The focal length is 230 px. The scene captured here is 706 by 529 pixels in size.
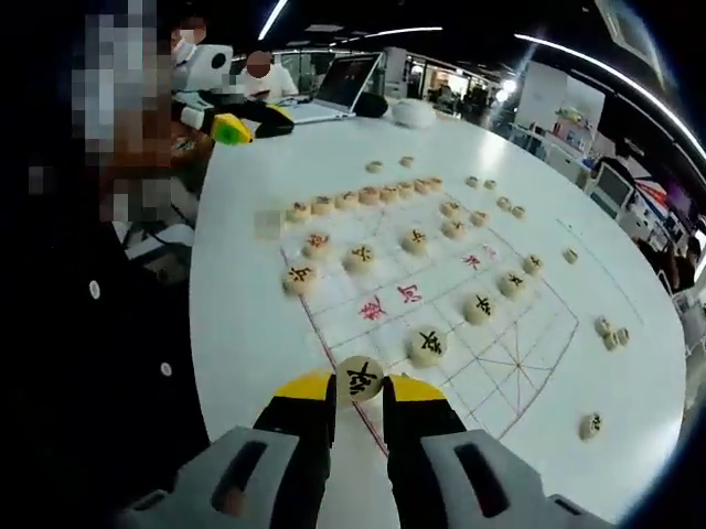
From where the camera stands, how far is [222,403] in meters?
0.11

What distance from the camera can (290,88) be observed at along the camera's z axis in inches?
50.22

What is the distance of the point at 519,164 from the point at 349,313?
693mm

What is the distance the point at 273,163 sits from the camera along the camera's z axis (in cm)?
35.3

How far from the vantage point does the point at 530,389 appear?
0.417 ft

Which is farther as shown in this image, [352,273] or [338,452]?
[352,273]

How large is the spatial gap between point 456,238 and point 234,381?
0.25 m

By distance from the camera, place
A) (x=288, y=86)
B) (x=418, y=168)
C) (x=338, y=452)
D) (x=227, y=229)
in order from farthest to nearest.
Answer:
1. (x=288, y=86)
2. (x=418, y=168)
3. (x=227, y=229)
4. (x=338, y=452)

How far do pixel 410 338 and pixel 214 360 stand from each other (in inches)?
5.49

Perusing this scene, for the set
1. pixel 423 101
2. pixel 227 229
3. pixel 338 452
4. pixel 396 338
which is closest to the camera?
pixel 338 452

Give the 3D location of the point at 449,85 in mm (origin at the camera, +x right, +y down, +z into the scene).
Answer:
(2015, -4023, 3730)

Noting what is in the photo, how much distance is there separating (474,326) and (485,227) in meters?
0.15

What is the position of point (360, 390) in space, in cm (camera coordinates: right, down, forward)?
(0.1, 6.7, 11.2)

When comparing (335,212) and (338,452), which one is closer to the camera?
(338,452)

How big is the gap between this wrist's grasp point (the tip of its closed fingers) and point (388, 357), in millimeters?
24

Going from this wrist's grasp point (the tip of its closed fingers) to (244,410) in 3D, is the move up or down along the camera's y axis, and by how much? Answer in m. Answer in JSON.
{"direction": "down", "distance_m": 0.036}

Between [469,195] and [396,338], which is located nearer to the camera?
[396,338]

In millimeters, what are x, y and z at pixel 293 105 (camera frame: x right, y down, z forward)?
(-274, -679, 786)

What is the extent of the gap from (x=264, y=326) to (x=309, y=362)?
0.143 feet

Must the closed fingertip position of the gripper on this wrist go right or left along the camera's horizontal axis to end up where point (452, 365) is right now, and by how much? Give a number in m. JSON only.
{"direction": "right", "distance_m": 0.055}

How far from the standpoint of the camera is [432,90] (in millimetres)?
3985

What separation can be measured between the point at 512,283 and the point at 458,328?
0.08 metres

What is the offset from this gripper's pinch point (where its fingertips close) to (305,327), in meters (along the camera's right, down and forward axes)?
(-0.050, -0.011, 0.032)

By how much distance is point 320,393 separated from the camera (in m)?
0.08

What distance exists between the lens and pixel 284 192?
28.4 cm

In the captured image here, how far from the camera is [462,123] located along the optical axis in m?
0.85

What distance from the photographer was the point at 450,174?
372 mm
